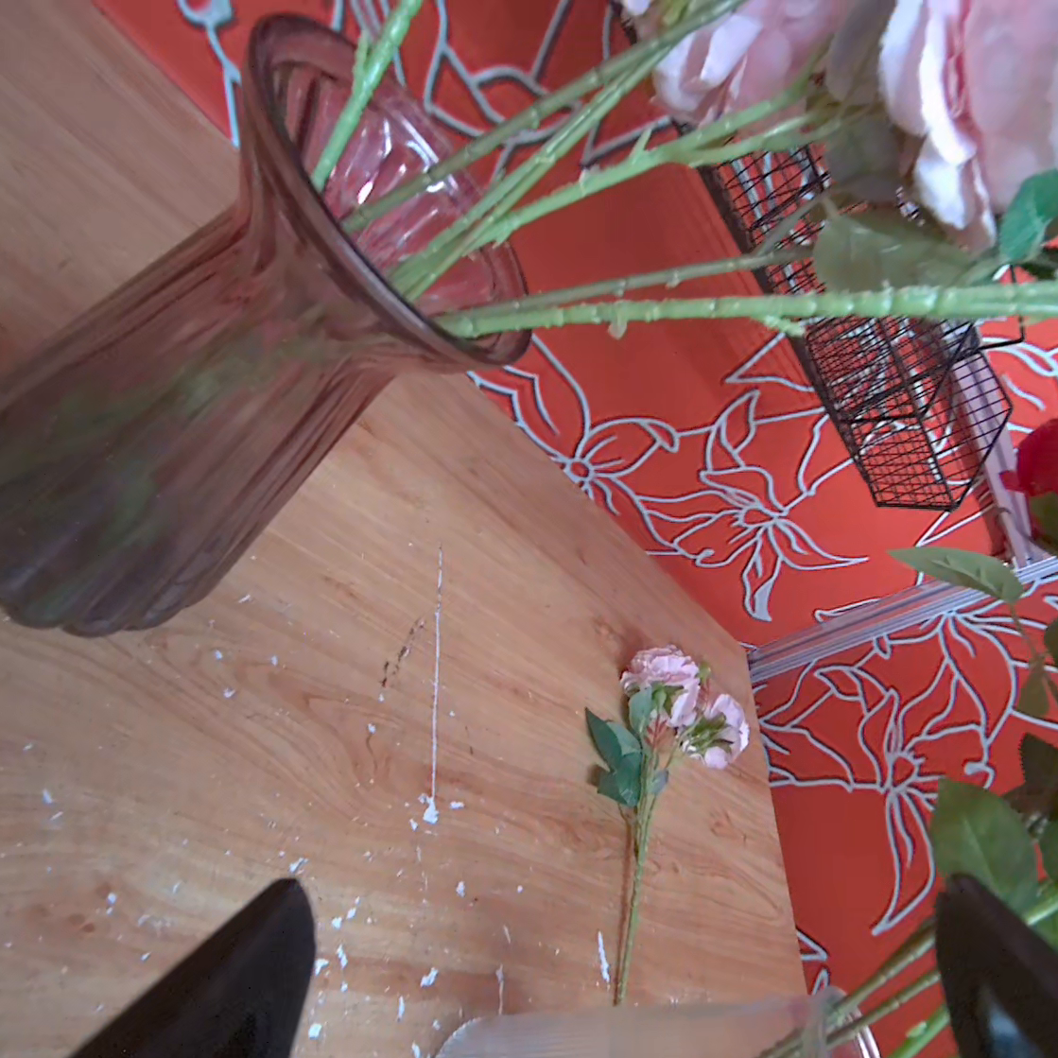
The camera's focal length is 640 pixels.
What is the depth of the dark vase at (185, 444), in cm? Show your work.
Physical span: about 22.1 cm
Edges: (41, 626), (437, 128)
Apparent span = sqrt((437 - 41)^2 + (626 - 128)^2) = 636 px
Distance from the camera = focal length * physical span / apparent span = 640 * 22.1 / 636 = 22.2 cm
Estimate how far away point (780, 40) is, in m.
0.188
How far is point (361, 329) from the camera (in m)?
0.168
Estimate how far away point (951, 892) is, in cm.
9.1
